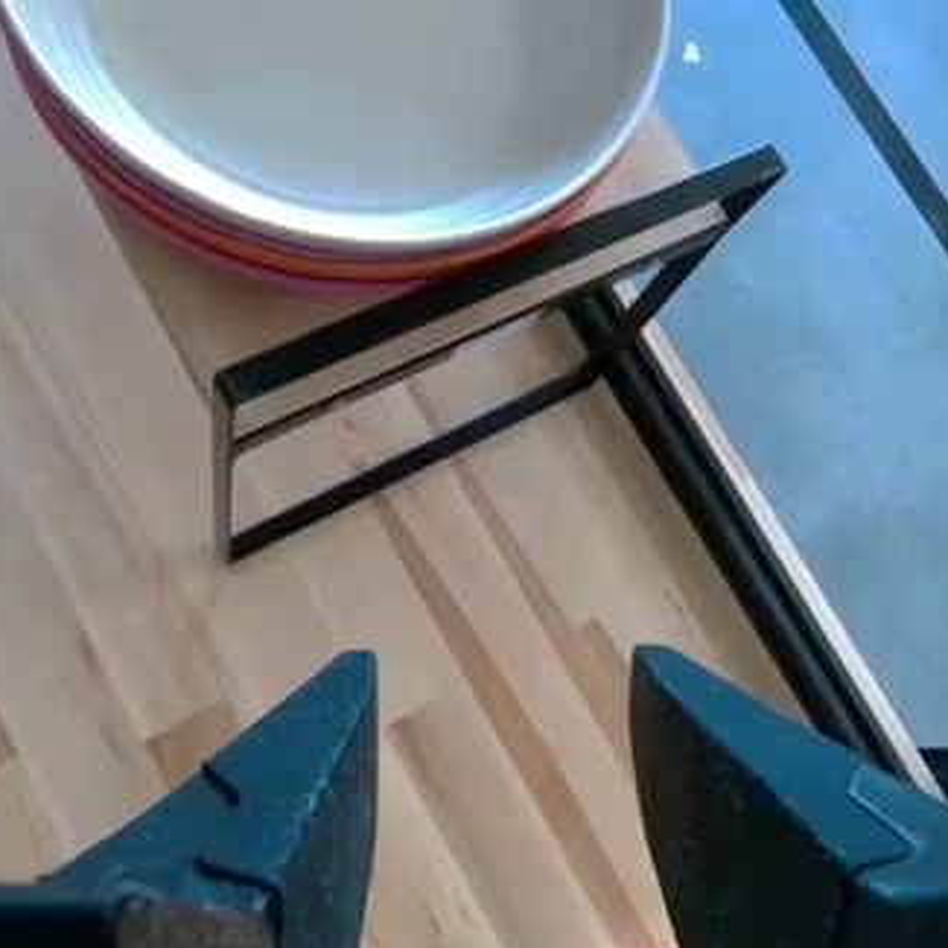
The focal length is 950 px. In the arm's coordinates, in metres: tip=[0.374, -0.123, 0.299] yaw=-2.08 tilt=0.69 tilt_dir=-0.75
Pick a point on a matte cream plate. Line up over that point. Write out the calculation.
Matte cream plate: pixel (366, 126)
Spot straight below the gripper: (306, 787)
Gap right in the image ≈ -0.004 m
Gap up in the image ≈ 0.182 m
Image right, in the arm's axes = (cos(yaw), sin(yaw)) = (cos(-2.08), sin(-2.08)) = (-0.487, -0.873)
Image up, in the arm's axes = (-sin(yaw), cos(yaw)) = (0.873, -0.487)
Move = gap right × image right + gap up × image up = -0.004 × (-0.487, -0.873) + 0.182 × (0.873, -0.487) = (0.161, -0.085) m
Goal = tip + move = (0.374, -0.123) + (0.161, -0.085) = (0.535, -0.208) m
Length of the move = √(0.161² + (-0.085)²) = 0.182 m
Lined up already (within 0.02 m)? 0.182 ≥ 0.02, so no
